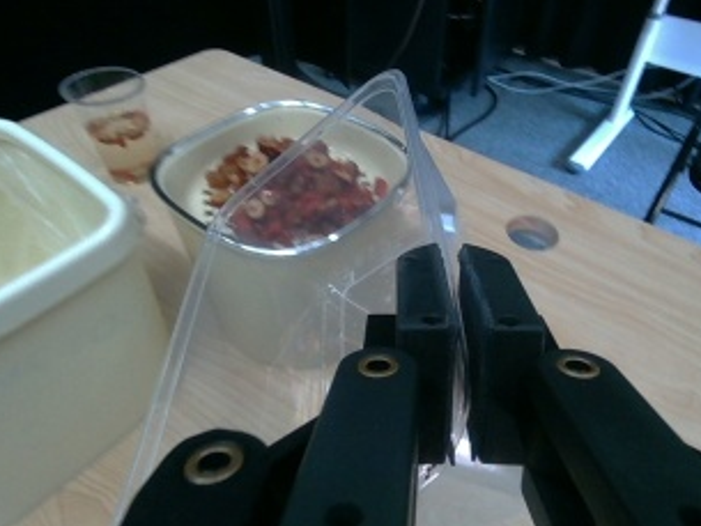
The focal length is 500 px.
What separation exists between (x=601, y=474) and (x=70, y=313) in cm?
25.8

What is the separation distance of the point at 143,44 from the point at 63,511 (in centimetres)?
150.7

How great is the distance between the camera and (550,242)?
0.447m

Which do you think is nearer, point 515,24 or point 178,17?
point 178,17

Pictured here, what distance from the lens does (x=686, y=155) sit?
0.882 m

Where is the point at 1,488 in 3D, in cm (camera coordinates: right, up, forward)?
(-18.0, -11.7, 27.6)

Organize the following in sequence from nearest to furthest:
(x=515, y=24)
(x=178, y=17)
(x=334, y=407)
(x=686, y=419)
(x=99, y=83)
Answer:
(x=334, y=407) < (x=686, y=419) < (x=99, y=83) < (x=178, y=17) < (x=515, y=24)

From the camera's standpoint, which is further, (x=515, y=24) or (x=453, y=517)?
(x=515, y=24)

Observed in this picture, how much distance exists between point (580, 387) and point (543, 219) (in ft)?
1.439

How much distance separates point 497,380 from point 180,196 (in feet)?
0.946

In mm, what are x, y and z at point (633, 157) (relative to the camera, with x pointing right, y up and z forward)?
(949, 356, 1590)

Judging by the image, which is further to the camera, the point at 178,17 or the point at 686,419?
the point at 178,17

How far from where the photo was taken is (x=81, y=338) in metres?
0.266

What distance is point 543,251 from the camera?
0.439 metres

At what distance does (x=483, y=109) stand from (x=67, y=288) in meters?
1.810

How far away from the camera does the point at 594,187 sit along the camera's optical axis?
58.46 inches

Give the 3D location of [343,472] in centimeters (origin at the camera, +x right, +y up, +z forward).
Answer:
(-0.1, -2.2, 5.3)

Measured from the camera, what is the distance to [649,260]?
425 mm

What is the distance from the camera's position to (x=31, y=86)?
135.1 centimetres

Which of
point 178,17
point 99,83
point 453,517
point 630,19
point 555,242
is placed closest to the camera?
point 453,517

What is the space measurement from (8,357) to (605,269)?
42.0 centimetres

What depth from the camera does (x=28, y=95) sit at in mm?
1357

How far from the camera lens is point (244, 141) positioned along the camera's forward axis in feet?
1.198
